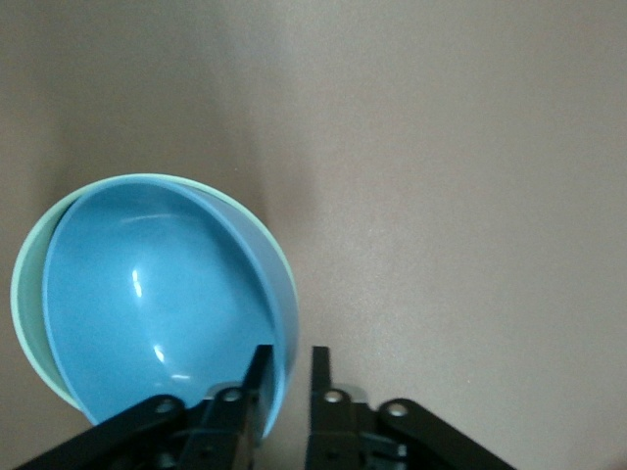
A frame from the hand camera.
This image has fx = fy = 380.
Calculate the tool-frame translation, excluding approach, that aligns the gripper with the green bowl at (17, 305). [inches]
Left 4.9 in, up 1.3 in.
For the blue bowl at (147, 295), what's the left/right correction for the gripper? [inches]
Left 3.2 in.
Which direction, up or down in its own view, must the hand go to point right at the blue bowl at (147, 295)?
Up.
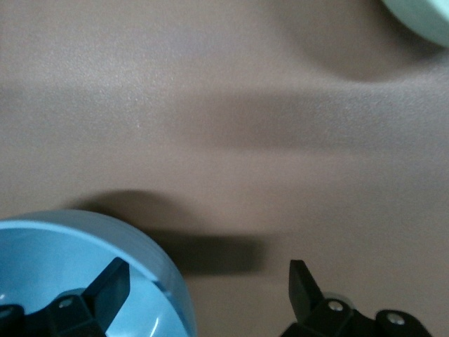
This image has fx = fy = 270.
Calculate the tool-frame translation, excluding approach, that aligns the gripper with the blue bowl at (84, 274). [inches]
Left 3.1 in, down 0.1 in.
